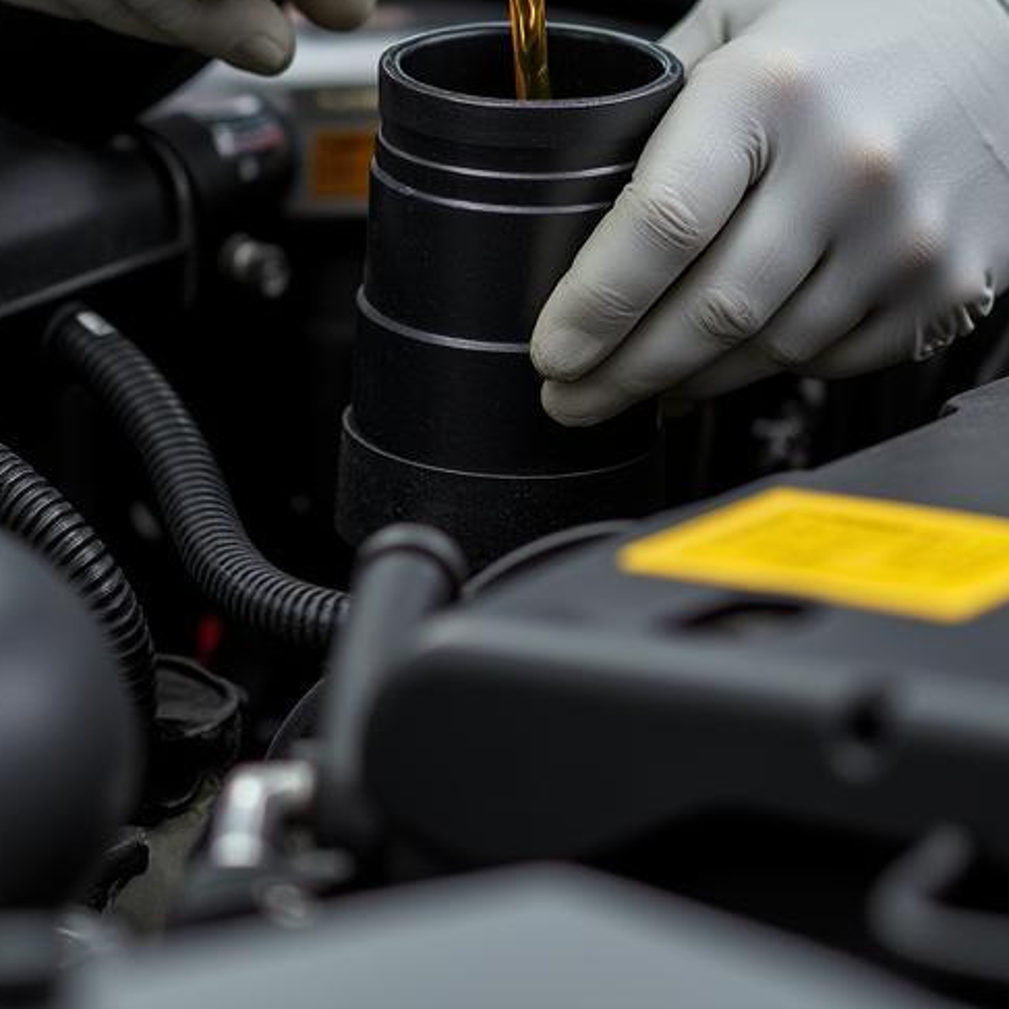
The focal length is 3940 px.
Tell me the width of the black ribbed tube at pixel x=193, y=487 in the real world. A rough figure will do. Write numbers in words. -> eighteen millimetres
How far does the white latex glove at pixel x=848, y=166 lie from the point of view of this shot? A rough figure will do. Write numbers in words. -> one thousand four millimetres
